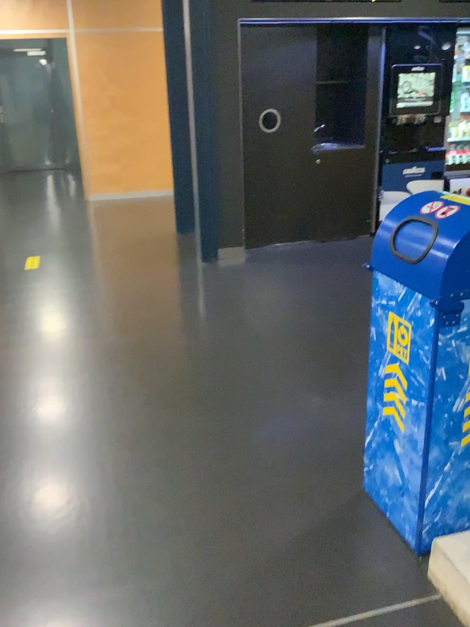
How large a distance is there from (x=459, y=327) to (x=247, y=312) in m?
2.36

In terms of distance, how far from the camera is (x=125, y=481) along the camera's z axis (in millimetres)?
2379

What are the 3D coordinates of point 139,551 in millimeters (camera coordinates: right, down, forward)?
(-308, 771, 2019)

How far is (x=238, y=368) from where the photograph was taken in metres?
3.27

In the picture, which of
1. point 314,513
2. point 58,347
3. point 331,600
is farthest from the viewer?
point 58,347

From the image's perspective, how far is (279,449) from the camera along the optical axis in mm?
2556

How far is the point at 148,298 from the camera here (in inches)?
170

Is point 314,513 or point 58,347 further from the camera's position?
point 58,347

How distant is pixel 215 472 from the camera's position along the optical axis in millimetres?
2414

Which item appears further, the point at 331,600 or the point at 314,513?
the point at 314,513

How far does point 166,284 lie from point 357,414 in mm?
2215

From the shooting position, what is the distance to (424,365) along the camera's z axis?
1815mm

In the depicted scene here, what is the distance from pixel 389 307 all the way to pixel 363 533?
790 mm

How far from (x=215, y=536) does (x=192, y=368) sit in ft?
4.31

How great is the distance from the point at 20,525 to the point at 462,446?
1.49 m

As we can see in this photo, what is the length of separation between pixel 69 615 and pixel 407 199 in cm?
159

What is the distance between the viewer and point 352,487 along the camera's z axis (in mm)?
2330

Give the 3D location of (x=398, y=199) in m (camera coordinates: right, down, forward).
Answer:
(0.51, -0.35, 1.94)

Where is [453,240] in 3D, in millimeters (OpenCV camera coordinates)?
(576, -192, 1634)

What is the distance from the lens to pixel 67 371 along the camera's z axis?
329 cm

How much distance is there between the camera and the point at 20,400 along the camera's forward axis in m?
3.01

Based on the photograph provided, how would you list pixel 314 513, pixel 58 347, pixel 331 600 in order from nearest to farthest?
pixel 331 600 → pixel 314 513 → pixel 58 347
